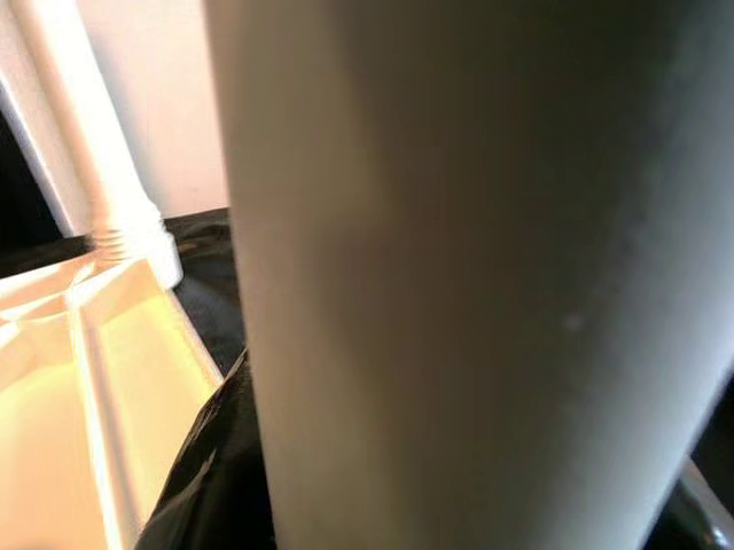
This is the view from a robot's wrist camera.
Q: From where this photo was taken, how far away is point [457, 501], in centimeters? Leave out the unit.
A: 6
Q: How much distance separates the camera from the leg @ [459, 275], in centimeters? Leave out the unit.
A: 5
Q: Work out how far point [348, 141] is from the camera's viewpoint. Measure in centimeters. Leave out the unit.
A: 5
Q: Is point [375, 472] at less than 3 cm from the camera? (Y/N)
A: N
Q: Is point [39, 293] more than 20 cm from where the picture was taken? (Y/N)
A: Y
